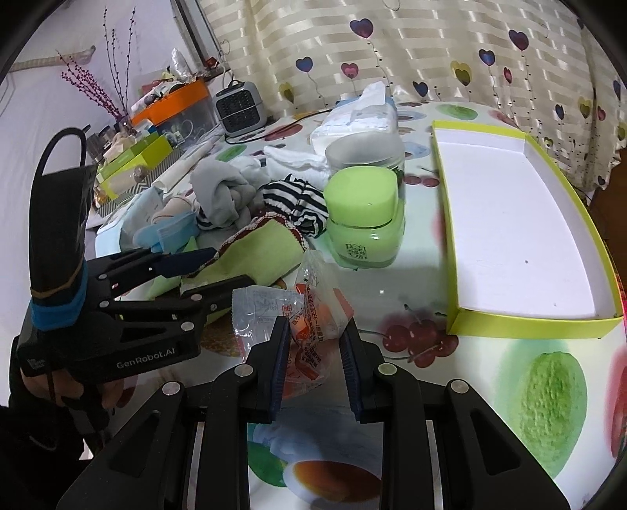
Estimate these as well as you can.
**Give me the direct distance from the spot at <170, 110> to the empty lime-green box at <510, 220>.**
Around 87.5 centimetres

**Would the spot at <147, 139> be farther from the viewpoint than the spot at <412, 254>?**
Yep

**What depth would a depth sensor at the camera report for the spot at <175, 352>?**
Around 10.1 centimetres

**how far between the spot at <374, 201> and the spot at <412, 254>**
Around 6.5 centimetres

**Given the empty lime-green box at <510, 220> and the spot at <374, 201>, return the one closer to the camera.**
The spot at <374, 201>

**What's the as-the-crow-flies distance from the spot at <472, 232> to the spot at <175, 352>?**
Around 22.3 centimetres

